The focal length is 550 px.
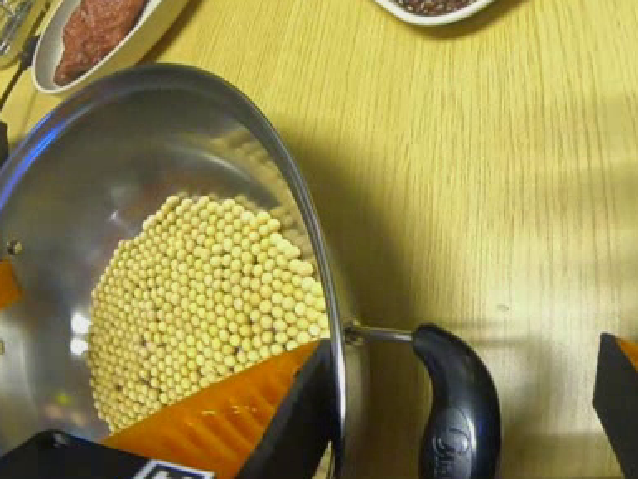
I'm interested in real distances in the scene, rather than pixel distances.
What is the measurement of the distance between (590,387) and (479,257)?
72 mm

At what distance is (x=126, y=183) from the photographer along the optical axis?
296mm

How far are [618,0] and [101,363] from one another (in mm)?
361

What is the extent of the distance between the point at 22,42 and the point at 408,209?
0.574 m

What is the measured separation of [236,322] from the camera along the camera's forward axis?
253 millimetres

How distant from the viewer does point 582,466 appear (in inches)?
6.24

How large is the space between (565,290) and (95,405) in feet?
0.906

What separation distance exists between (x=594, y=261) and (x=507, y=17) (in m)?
0.143

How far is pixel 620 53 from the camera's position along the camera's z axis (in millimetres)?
188

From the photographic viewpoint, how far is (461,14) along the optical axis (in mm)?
217

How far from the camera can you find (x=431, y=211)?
21.9 centimetres

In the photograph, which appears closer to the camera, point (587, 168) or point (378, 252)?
point (587, 168)

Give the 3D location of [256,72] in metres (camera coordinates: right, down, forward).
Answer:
(-0.042, -0.113, 0.310)

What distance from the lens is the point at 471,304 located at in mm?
199

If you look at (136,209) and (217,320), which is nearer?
(217,320)

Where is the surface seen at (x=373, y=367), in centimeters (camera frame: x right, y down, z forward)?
(2.0, 6.0, 21.5)

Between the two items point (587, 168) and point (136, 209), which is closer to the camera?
point (587, 168)

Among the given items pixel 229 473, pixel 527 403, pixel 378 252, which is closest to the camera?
pixel 229 473

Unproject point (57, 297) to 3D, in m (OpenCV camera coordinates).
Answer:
(-0.172, 0.050, 0.317)

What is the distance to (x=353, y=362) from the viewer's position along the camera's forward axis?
14.8cm

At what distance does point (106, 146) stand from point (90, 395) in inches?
6.64

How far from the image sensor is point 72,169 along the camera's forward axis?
0.951 ft

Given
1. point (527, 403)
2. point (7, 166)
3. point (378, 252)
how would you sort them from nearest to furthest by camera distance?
1. point (527, 403)
2. point (378, 252)
3. point (7, 166)
